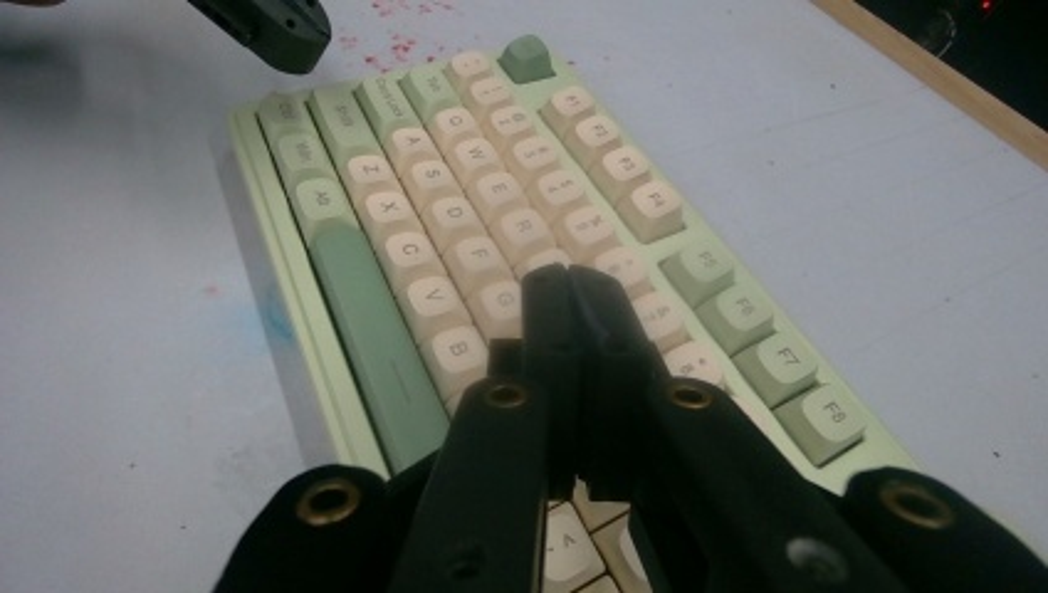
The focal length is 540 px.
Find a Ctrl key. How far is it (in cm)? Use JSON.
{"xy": [819, 416], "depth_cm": 14.5}
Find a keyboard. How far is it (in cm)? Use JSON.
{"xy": [448, 174], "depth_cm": 18.8}
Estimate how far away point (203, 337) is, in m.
0.171
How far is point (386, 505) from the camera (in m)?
0.060
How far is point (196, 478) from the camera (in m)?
0.147
